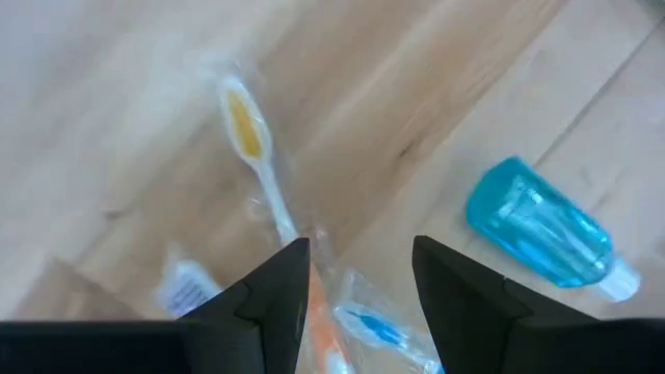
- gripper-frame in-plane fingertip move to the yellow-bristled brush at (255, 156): 4.2 cm to the left, then 2.3 cm up
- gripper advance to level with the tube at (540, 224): 3.3 cm
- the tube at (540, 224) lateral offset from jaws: 7.8 cm to the right
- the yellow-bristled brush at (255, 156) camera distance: 13.3 cm
